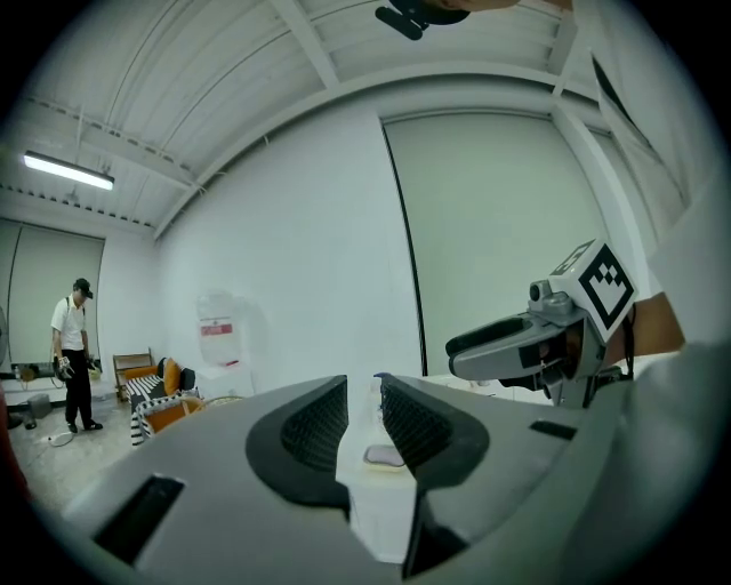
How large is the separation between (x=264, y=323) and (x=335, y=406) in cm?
108.3

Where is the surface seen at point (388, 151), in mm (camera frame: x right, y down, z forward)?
(152, -903, 920)

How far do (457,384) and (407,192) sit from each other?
1.060 m

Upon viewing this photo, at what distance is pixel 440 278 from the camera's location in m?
0.880

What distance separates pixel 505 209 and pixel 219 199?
2.410 m

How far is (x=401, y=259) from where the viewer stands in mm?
785

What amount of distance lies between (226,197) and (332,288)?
1.543 metres

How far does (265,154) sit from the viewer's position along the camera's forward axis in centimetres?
118.6

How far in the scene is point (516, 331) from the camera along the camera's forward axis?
0.522 feet

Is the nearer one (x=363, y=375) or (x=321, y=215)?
(x=363, y=375)

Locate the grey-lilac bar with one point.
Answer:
(384, 457)

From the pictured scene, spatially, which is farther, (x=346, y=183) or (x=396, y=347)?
(x=346, y=183)

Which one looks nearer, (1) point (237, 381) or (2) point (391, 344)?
(2) point (391, 344)

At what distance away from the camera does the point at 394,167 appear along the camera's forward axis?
0.997 meters

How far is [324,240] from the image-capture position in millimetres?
907

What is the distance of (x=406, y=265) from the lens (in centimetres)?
77.8

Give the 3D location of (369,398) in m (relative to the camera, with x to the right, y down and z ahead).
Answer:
(0.018, 0.434, 0.641)

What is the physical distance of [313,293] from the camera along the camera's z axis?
0.897 m
